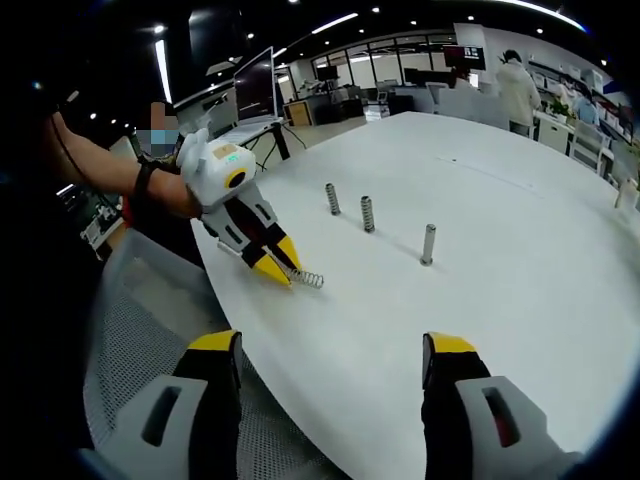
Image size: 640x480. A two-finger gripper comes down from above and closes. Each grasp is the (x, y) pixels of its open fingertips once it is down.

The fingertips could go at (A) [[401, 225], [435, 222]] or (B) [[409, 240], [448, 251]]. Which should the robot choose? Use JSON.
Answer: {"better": "B", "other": "misses"}

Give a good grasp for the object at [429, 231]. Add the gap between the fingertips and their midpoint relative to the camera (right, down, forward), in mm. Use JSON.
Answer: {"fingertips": [[415, 238], [442, 254]], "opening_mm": 41, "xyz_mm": [121, 2, 236]}

